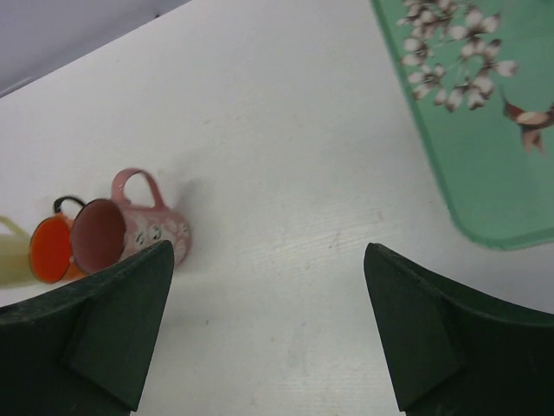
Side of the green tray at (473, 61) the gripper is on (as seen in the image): left
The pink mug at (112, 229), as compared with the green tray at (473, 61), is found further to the left in the image.
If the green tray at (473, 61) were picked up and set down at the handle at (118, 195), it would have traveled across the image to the left.
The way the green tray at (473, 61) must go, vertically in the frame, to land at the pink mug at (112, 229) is down.
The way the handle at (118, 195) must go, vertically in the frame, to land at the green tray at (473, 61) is up.
